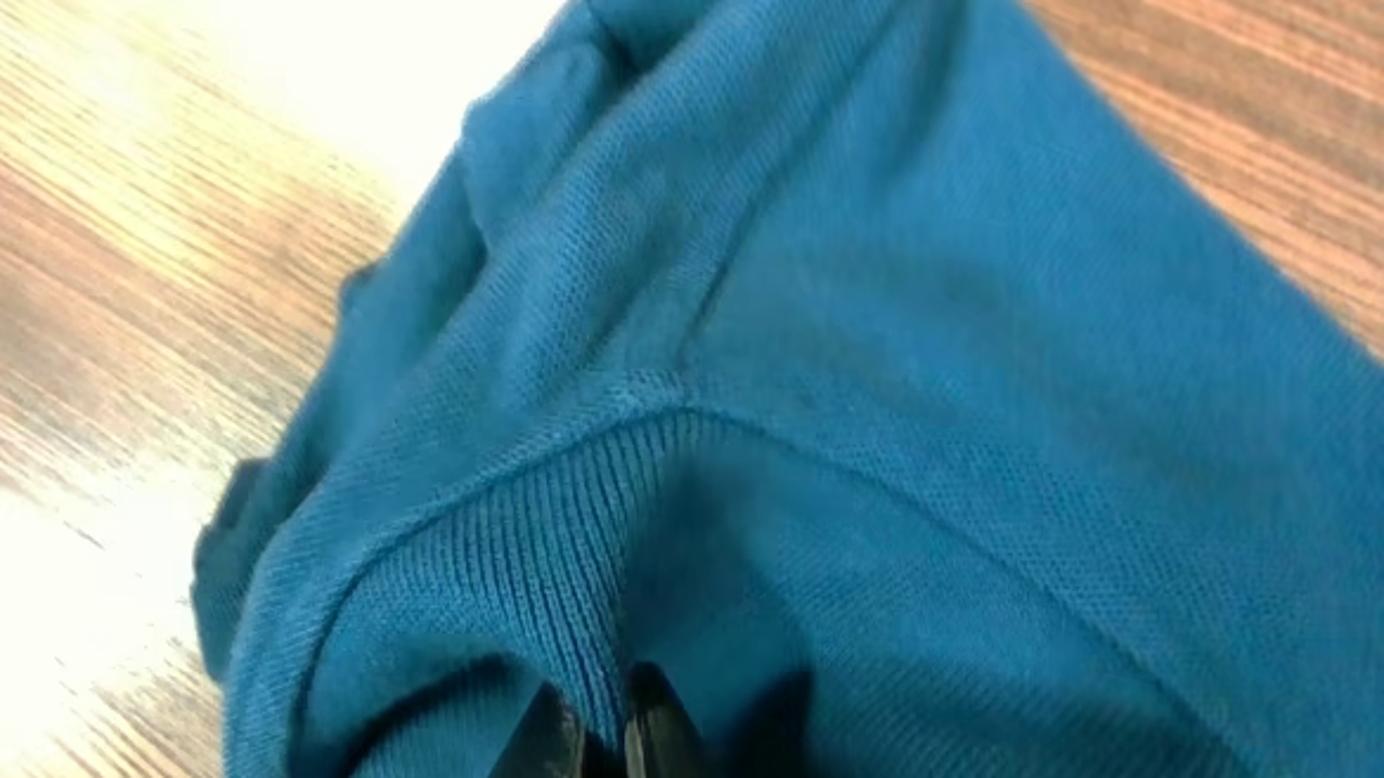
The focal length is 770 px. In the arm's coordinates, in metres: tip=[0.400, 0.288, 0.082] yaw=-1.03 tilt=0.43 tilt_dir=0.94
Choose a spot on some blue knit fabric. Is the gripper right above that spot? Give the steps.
Blue knit fabric: pixel (971, 341)
Spot straight below the gripper: (687, 547)
Error right in the image ~ 0.057 m
Error up in the image ~ 0.047 m
Image right, in the arm's axes = (cos(yaw), sin(yaw)) = (cos(-1.03), sin(-1.03)) = (0.515, -0.857)
Image up, in the arm's axes = (-sin(yaw), cos(yaw)) = (0.857, 0.515)
Move = error right * image right + error up * image up = 0.057 * (0.515, -0.857) + 0.047 * (0.857, 0.515) = (0.070, -0.025) m
Goal = tip + move = (0.400, 0.288) + (0.070, -0.025) = (0.470, 0.263) m
Distance to move = sqrt(0.070**2 + (-0.025)**2) = 0.074 m
Lined up (within 0.02 m)? 0.074 >= 0.02, so no
